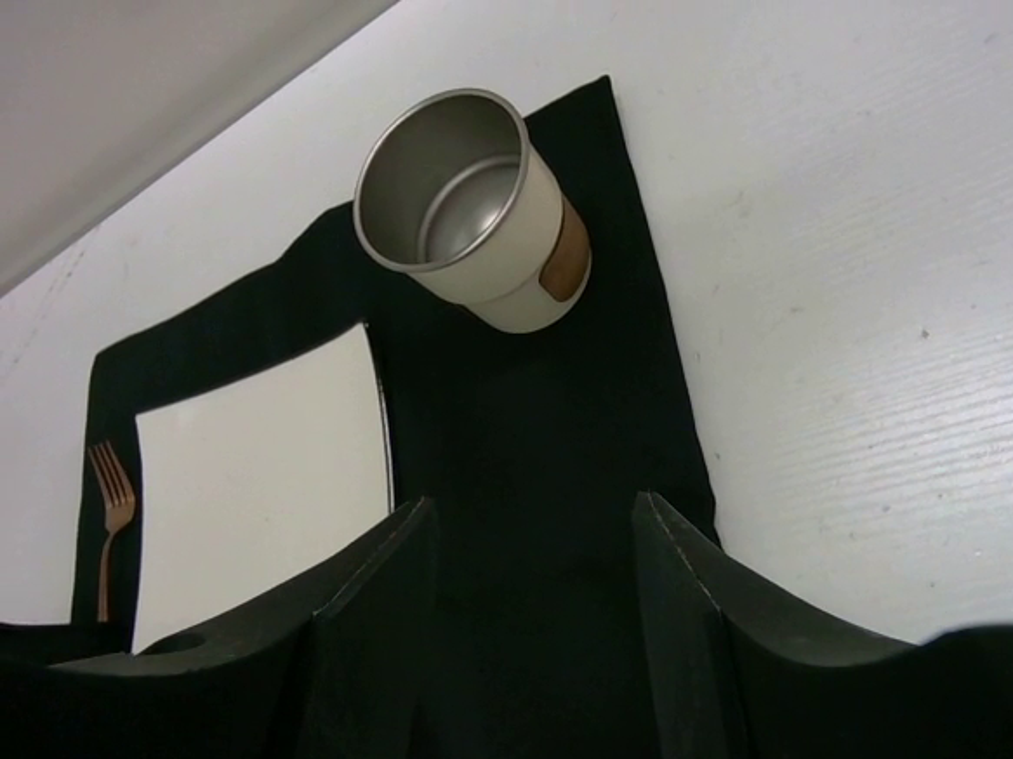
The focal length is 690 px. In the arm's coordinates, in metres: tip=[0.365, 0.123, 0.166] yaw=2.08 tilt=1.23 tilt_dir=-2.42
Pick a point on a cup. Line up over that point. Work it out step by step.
Cup: pixel (461, 207)
Spot straight below the gripper: (726, 560)
Offset right in the image ≈ -0.093 m
Offset up in the image ≈ 0.158 m
Image right, in the arm's axes = (cos(yaw), sin(yaw)) = (cos(2.08), sin(2.08)) = (-0.487, 0.873)
Image up, in the arm's axes = (-sin(yaw), cos(yaw)) = (-0.873, -0.487)
Move = offset right × image right + offset up × image up = -0.093 × (-0.487, 0.873) + 0.158 × (-0.873, -0.487) = (-0.093, -0.158) m
Target = tip + move = (0.365, 0.123) + (-0.093, -0.158) = (0.272, -0.035) m
Length of the move = √((-0.093)² + (-0.158)²) = 0.183 m
Lined up to begin with (within 0.02 m)? 0.183 ≥ 0.02, so no
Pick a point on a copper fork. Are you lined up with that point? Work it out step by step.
Copper fork: pixel (117, 494)
Spot straight below the gripper: (726, 560)
Offset right in the image ≈ -0.413 m
Offset up in the image ≈ 0.068 m
Image right, in the arm's axes = (cos(yaw), sin(yaw)) = (cos(2.08), sin(2.08)) = (-0.487, 0.873)
Image up, in the arm's axes = (-sin(yaw), cos(yaw)) = (-0.873, -0.487)
Move = offset right × image right + offset up × image up = -0.413 × (-0.487, 0.873) + 0.068 × (-0.873, -0.487) = (0.142, -0.394) m
Target = tip + move = (0.365, 0.123) + (0.142, -0.394) = (0.507, -0.271) m
Length of the move = √(0.142² + (-0.394)²) = 0.419 m
Lined up (within 0.02 m)? 0.419 ≥ 0.02, so no
